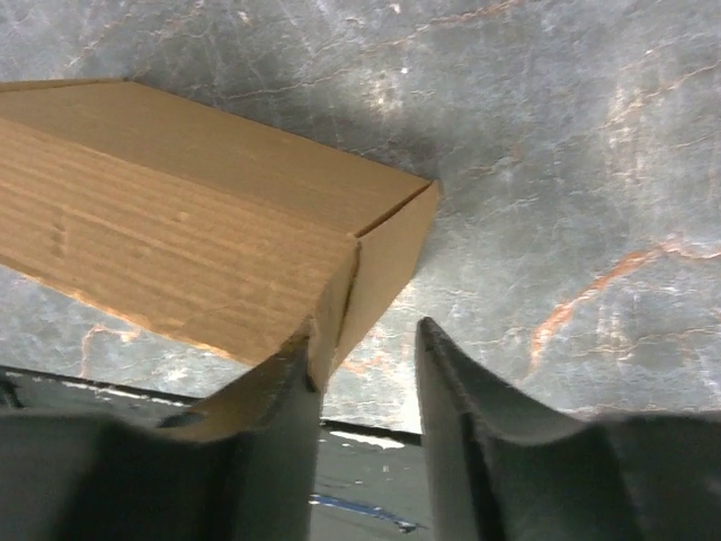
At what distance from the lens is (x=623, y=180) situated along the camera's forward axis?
0.618ft

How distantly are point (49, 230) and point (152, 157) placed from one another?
0.042 meters

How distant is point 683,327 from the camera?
0.200m

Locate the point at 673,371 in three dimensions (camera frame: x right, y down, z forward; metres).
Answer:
(0.138, 0.044, 0.209)

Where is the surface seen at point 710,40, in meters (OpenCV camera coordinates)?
(0.120, -0.079, 0.162)

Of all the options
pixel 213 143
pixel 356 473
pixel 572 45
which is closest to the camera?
pixel 572 45

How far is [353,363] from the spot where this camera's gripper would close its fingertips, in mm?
132

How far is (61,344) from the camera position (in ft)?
1.254

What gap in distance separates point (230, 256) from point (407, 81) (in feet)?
0.364

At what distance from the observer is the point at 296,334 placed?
13.1cm

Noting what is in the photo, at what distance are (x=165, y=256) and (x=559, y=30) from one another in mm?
161

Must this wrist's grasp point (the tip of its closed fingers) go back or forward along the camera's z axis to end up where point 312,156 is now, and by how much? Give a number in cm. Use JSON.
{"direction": "forward", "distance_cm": 6.3}

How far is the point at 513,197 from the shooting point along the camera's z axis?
0.207 meters

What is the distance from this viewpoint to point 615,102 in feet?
0.588

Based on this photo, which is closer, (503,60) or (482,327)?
(503,60)

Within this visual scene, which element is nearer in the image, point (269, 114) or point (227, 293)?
point (227, 293)

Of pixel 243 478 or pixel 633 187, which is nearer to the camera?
pixel 243 478

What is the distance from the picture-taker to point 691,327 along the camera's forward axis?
0.653 feet

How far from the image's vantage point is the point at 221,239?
155 millimetres

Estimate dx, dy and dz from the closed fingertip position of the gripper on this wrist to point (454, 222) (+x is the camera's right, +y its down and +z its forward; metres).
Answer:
(0.040, -0.039, 0.072)

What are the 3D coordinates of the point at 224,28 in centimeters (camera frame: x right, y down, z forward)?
(-6.3, -11.3, 22.9)

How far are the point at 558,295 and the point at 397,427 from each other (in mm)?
124

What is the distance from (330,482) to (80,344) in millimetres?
215

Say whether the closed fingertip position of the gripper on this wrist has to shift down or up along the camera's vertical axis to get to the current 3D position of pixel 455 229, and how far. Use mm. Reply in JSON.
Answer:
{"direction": "up", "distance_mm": 36}

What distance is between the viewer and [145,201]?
163 millimetres

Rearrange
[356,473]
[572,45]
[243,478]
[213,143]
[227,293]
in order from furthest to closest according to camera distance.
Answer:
1. [356,473]
2. [213,143]
3. [572,45]
4. [227,293]
5. [243,478]

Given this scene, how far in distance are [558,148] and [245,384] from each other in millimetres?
159
